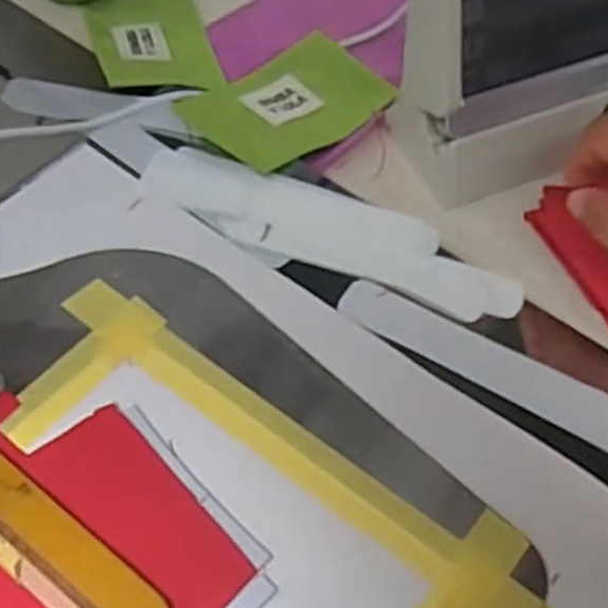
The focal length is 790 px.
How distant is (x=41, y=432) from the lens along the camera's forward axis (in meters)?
0.373

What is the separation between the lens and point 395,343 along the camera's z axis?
0.407m

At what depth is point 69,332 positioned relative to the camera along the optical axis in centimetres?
40.9

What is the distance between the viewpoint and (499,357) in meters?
0.403

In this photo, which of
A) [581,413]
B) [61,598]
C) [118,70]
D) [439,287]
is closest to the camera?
[61,598]

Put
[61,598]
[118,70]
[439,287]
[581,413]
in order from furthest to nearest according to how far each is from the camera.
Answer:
1. [118,70]
2. [439,287]
3. [581,413]
4. [61,598]

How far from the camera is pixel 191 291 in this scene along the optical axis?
422 mm

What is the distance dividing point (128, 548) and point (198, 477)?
0.044 metres

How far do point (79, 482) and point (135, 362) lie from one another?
0.069 m

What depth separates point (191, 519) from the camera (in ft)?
1.134

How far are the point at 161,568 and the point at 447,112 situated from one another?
0.288m

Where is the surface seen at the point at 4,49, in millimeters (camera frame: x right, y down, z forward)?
(-199, -168, 553)

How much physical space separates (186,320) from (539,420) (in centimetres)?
18.5

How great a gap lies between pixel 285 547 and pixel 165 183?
22.9cm

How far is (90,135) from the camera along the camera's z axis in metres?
0.490

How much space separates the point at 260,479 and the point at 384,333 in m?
0.104

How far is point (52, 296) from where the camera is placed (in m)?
0.415

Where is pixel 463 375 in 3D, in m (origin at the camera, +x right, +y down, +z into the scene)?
(0.081, 0.037, 0.396)

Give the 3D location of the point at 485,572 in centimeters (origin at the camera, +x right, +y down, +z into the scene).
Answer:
(7.9, 11.7, 33.3)

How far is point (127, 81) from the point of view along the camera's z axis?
0.520m

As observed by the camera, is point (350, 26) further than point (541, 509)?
Yes

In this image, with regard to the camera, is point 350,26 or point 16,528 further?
point 350,26
